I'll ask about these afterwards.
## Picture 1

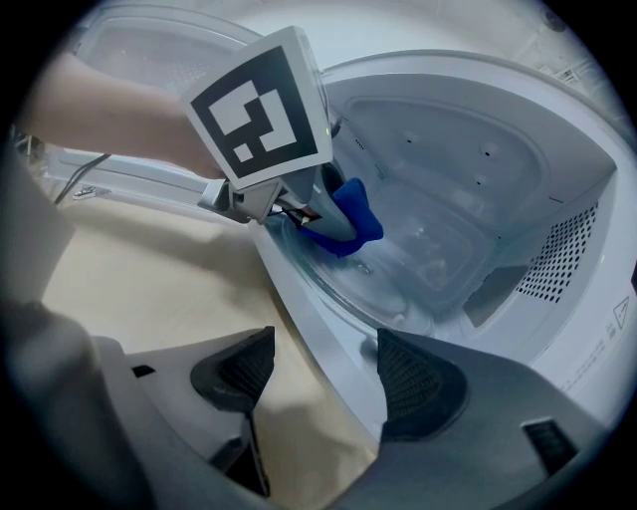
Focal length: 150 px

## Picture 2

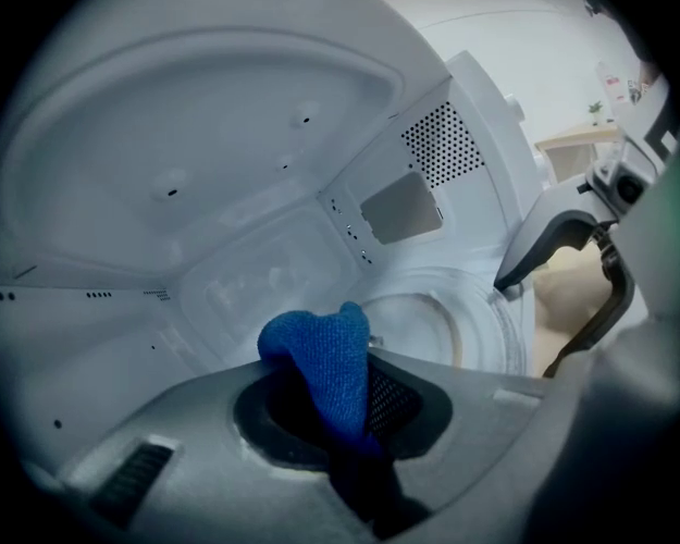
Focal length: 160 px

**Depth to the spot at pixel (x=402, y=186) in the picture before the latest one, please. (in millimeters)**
approximately 300 mm

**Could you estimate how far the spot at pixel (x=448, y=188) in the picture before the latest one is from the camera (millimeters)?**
approximately 201 mm

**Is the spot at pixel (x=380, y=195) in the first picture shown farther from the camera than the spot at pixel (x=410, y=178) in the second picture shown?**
yep

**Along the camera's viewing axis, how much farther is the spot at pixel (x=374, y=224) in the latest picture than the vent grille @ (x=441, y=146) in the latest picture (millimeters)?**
approximately 117 mm

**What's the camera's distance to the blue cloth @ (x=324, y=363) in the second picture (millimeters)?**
approximately 68 mm

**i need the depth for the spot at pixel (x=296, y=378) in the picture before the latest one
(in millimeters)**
approximately 101 mm

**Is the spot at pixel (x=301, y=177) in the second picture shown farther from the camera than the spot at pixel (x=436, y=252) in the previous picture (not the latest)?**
nope

